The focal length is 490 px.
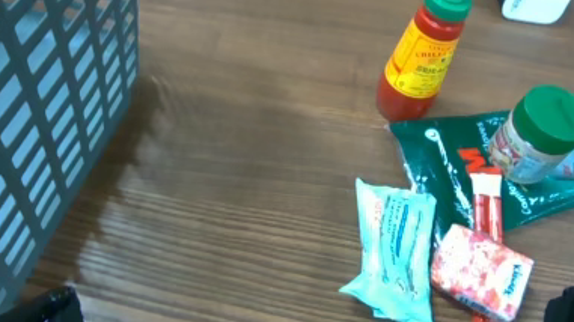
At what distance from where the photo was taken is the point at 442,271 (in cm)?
40.6

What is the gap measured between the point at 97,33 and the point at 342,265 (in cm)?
26.7

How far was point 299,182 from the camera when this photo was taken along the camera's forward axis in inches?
18.41

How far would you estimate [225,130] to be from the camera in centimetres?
49.1

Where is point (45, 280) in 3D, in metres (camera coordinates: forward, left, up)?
(0.395, 0.186, -0.092)

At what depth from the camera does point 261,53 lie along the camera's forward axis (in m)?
0.555

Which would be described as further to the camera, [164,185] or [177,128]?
[177,128]

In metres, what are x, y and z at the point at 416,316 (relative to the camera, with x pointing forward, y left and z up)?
(0.387, -0.103, -0.124)

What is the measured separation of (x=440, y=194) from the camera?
461 millimetres

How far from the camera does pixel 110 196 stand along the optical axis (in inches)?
17.29

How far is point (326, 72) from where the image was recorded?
1.806 feet

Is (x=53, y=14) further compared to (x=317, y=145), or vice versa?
(x=317, y=145)

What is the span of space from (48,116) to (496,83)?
0.484 metres

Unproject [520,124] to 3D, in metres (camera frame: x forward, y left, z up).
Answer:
(0.435, -0.216, 0.034)

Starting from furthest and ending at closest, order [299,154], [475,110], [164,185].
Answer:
[475,110] → [299,154] → [164,185]

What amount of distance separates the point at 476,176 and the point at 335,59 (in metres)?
0.211

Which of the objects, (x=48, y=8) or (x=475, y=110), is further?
(x=475, y=110)

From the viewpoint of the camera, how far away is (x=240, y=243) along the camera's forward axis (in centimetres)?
42.8

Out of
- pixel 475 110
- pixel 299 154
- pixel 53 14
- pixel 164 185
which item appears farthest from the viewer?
pixel 475 110

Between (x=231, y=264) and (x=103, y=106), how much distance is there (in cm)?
16.7

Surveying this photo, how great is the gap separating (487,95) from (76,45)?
1.456 feet

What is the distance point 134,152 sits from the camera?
465mm

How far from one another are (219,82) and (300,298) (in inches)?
9.62
